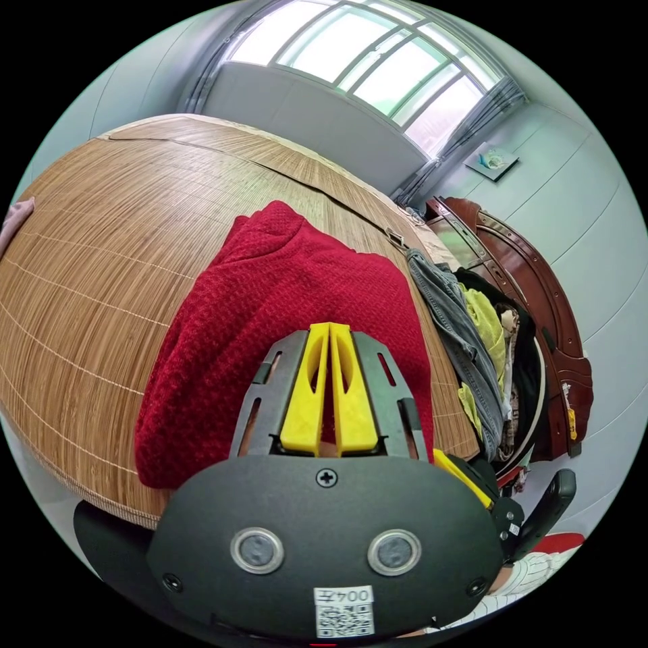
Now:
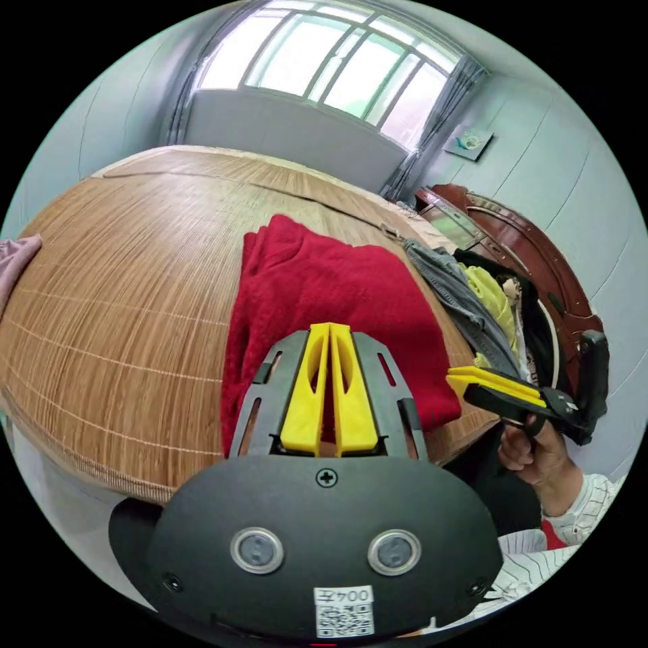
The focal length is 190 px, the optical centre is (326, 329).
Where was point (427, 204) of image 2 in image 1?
[437, 215]
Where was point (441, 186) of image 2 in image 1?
[455, 199]
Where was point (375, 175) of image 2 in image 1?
[390, 177]
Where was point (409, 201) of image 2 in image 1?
[419, 208]
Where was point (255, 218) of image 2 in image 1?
[250, 201]
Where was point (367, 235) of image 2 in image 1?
[370, 237]
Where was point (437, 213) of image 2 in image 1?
[446, 226]
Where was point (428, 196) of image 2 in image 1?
[439, 207]
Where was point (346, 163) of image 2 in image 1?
[363, 159]
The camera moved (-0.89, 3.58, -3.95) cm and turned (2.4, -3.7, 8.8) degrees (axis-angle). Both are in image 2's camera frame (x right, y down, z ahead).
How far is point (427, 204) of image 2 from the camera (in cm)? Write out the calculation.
Same point in image 1: (437, 215)
Lens distortion: too large to triangulate
Depth by eye ≈ 165.8 cm
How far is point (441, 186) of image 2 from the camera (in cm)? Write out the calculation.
Same point in image 1: (455, 199)
Lens distortion: too large to triangulate
Depth by eye ≈ 156.9 cm
